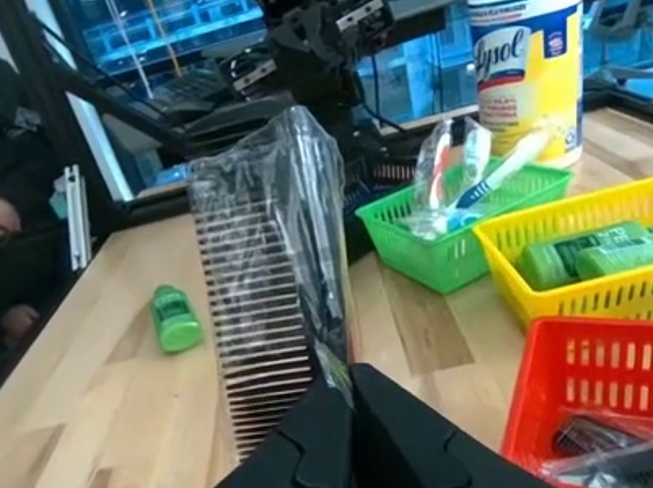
width of the green bottle at <181, 334>: 3.7 cm
range to the green basket at <445, 264>: 41.4 cm
the green bottle at <181, 334> depth: 46.0 cm
